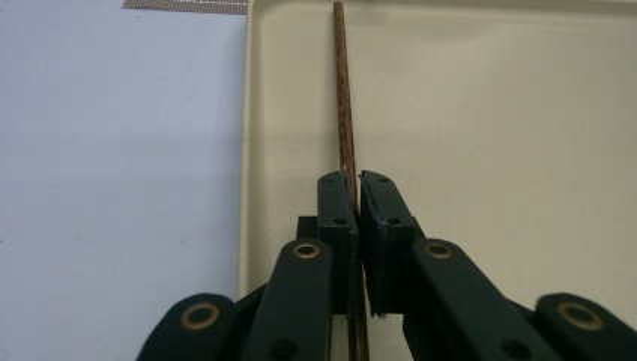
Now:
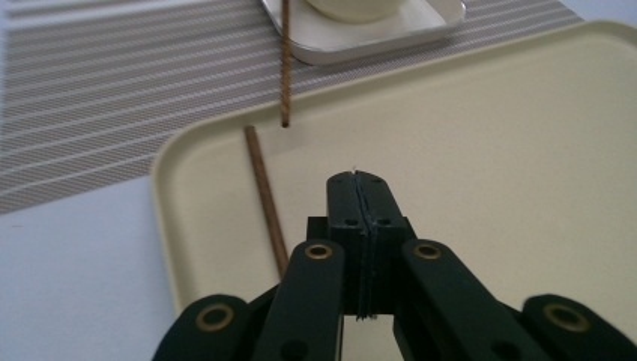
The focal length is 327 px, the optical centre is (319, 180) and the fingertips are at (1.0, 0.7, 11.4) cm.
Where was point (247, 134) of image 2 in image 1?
[335, 8]
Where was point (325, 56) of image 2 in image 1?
out of view
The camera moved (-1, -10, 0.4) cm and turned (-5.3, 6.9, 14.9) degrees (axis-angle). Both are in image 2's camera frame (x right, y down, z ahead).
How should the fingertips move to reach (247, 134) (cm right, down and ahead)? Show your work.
Same point in image 1: (335, 8)
Lens distortion: small
Without the rotation = (335, 8) rotated by (5.3, -6.9, -14.9) degrees = (244, -27)
Disparity in y = -27 - 134 = -161 px
Pixels from centre = -27 - 180 = -207 px
Depth = (focal length × move down - pixels from centre × move ahead) / disparity = (327 × (-10) - (-207) × 0.4) / (-161) = (-3270 - (-82.8)) / (-161) = -3187.2 / (-161) = 19.8 cm
Right of the camera = (x - centre x) × depth / focal length = (247 - 319) × 19.8 / 327 = -4.4 cm
Down from the camera = (y - centre y) × depth / focal length = (134 - 180) × 19.8 / 327 = -2.8 cm
From the fingertips = (right, down, depth) - fingertips = (-4.4, -2.8, 19.8) - (1.0, 0.7, 11.4) = (-5.4, -3.5, 8.4) cm
Between the fingers? no
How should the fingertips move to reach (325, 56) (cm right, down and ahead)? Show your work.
Same point in image 1: out of view, so can't triangulate
Depth ≈ 22.3 cm
Right of the camera = (x - centre x) × depth / focal length = (325 - 319) × 22.3 / 327 = 0.4 cm
Down from the camera = (y - centre y) × depth / focal length = (56 - 180) × 22.3 / 327 = -8.5 cm
From the fingertips = (right, down, depth) - fingertips = (0.4, -8.5, 22.3) - (1.0, 0.7, 11.4) = (-0.6, -9.2, 10.9) cm
Between the fingers? no
